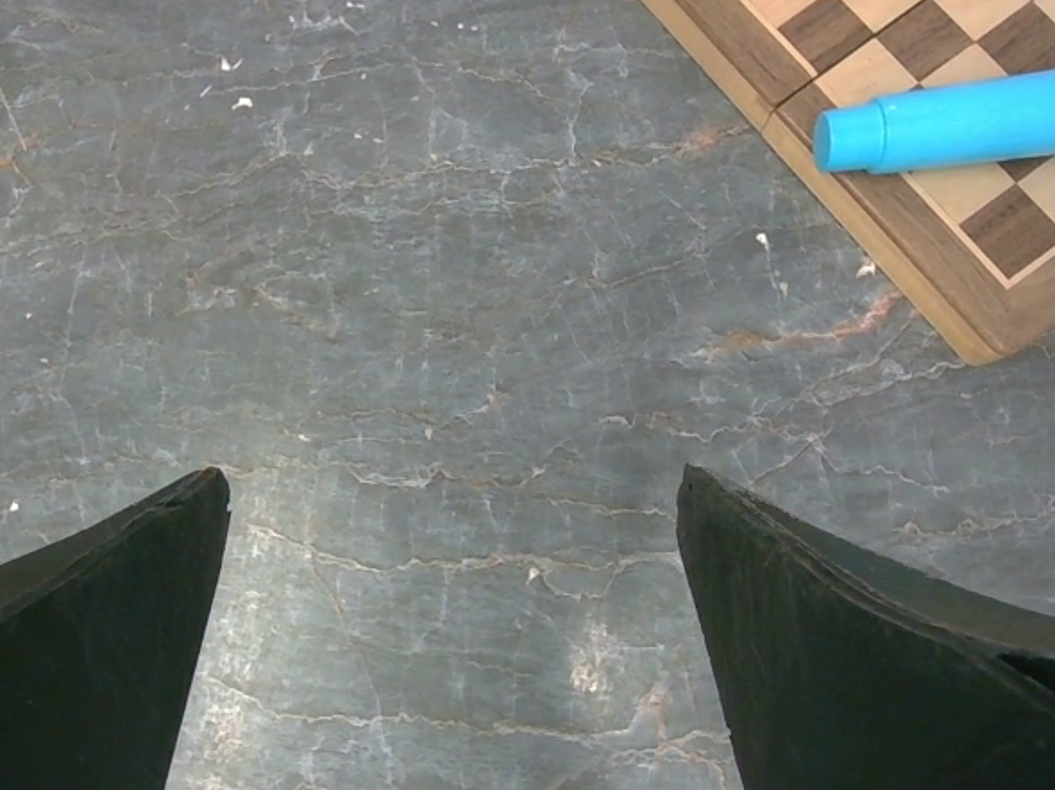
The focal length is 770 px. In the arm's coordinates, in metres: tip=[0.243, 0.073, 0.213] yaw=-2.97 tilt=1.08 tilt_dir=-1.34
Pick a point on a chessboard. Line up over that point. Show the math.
Chessboard: pixel (998, 240)
Spot straight below the gripper: (506, 519)
Gap right in the picture ≈ 0.210 m
Gap up in the picture ≈ 0.112 m
Picture right, in the arm's axes = (cos(yaw), sin(yaw)) = (cos(-2.97), sin(-2.97)) = (-0.985, -0.171)
Picture up, in the arm's axes = (-sin(yaw), cos(yaw)) = (0.171, -0.985)
Move = gap right * picture right + gap up * picture up = 0.210 * (-0.985, -0.171) + 0.112 * (0.171, -0.985) = (-0.188, -0.146) m
New position = tip + move = (0.243, 0.073) + (-0.188, -0.146) = (0.055, -0.073) m
Distance to move = sqrt((-0.188)^2 + (-0.146)^2) = 0.238 m
Lined up before the move (within 0.02 m)? 0.238 >= 0.02, so no
